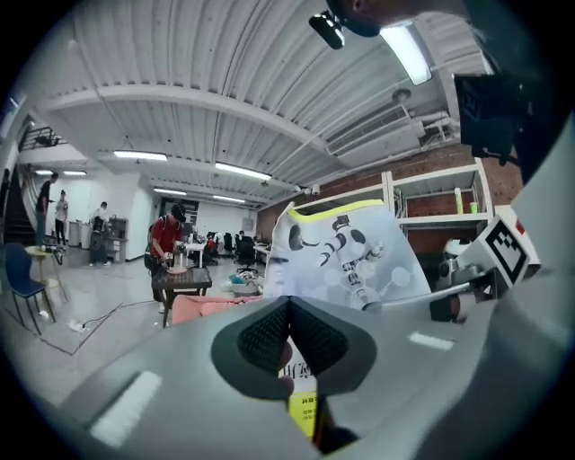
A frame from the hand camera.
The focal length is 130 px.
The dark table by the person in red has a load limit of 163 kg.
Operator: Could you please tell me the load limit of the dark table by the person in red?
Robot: The dark table's load limit is 163 kg.
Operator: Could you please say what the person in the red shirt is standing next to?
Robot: A dark table
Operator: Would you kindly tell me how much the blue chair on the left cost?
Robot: I'm sorry, but the photo doesn't show what the blue chair cost.
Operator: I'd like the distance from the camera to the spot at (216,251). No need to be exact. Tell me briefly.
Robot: Roughly 4.31 m.
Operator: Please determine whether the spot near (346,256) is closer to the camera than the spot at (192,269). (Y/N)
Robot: Y.
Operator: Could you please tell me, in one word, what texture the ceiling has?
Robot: Ridged
